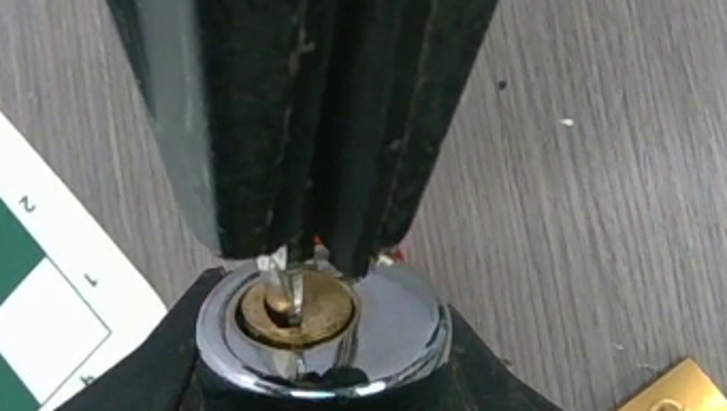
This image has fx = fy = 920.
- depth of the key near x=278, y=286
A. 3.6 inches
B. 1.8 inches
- A. 3.6 inches
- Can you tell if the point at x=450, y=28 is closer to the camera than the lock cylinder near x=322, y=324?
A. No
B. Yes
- B. Yes
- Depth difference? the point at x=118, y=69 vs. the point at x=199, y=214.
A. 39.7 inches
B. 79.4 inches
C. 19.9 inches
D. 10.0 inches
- D. 10.0 inches
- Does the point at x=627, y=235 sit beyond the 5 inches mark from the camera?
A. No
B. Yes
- B. Yes
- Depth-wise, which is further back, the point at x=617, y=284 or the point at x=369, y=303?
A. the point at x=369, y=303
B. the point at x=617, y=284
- B. the point at x=617, y=284
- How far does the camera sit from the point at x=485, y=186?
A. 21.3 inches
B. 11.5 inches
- B. 11.5 inches
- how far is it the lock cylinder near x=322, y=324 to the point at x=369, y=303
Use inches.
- 0.2 inches
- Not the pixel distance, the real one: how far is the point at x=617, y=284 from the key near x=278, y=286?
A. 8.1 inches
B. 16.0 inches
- A. 8.1 inches
